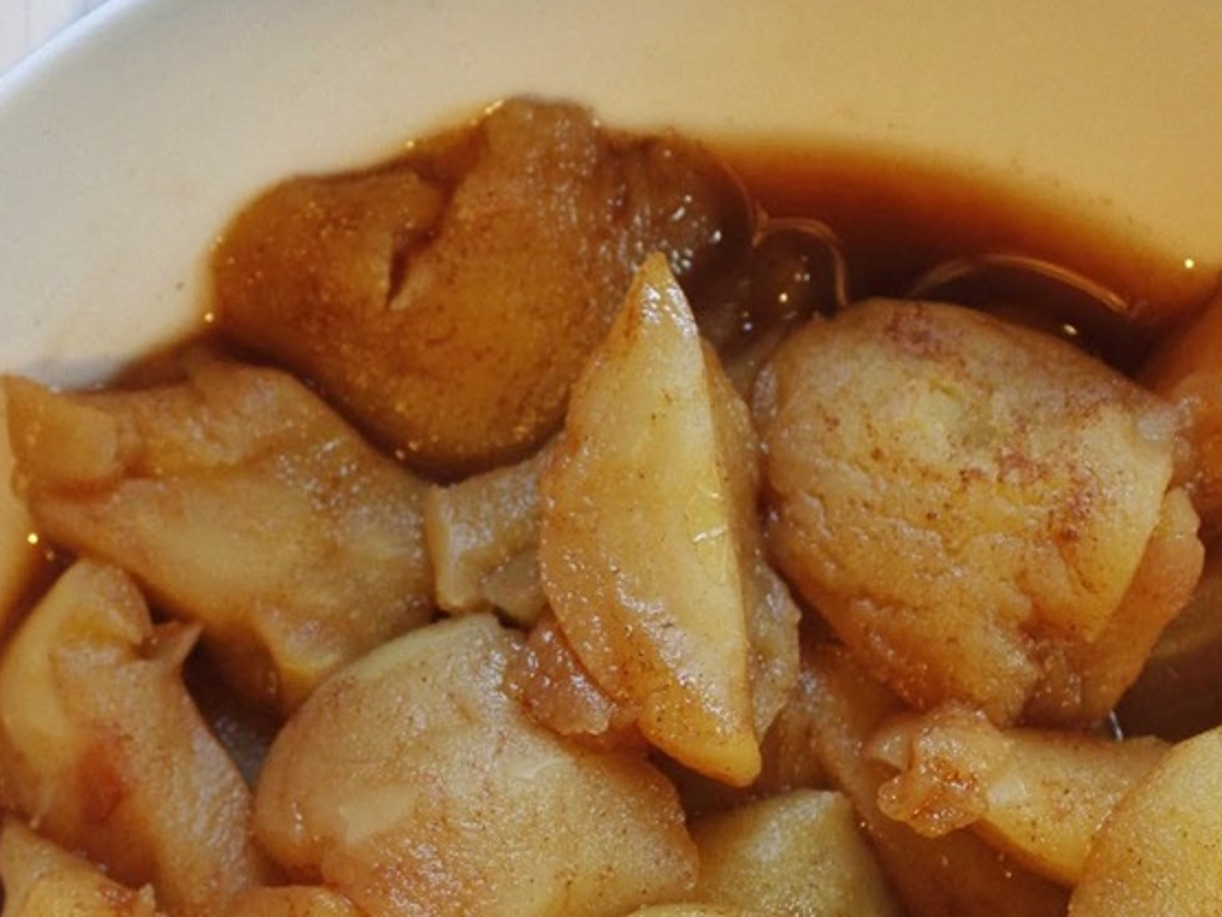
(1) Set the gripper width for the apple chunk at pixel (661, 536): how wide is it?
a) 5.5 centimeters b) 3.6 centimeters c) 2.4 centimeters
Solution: c)
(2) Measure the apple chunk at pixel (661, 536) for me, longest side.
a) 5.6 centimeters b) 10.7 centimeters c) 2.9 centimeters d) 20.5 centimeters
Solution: a)
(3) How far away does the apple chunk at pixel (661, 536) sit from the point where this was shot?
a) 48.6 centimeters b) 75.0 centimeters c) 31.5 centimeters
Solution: c)
